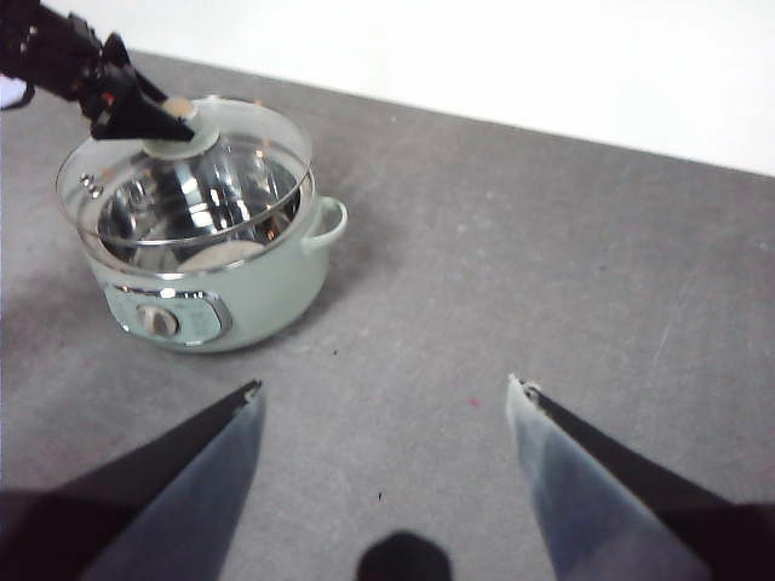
In this image, the knob sits on the gripper's left.
